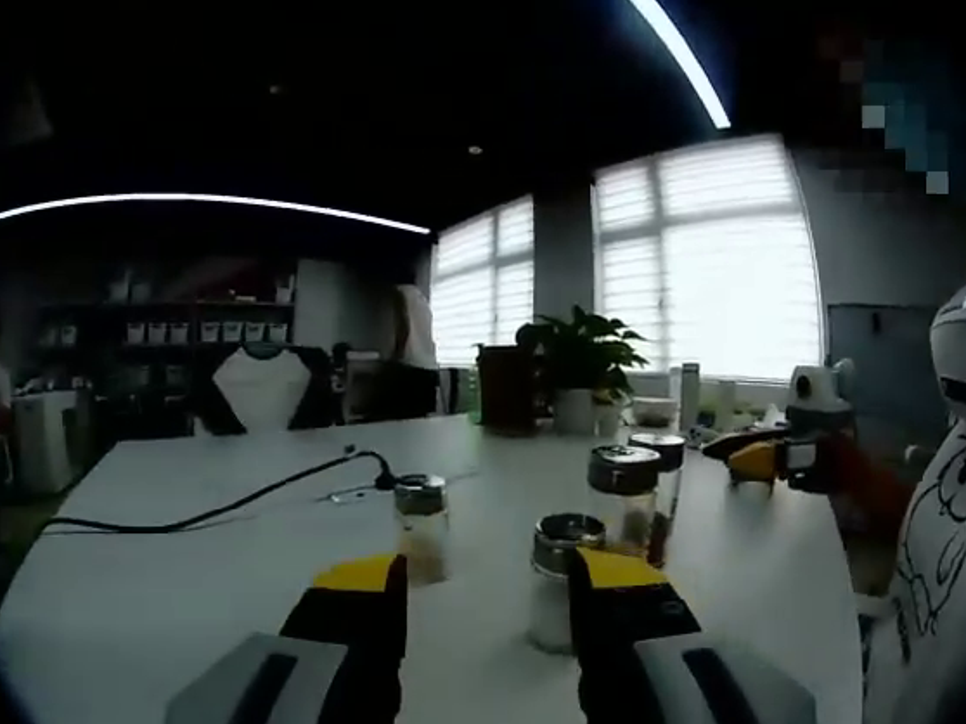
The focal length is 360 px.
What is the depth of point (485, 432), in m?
1.074
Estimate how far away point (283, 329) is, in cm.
443.0
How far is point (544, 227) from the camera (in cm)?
313.5
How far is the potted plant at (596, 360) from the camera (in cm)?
104.7
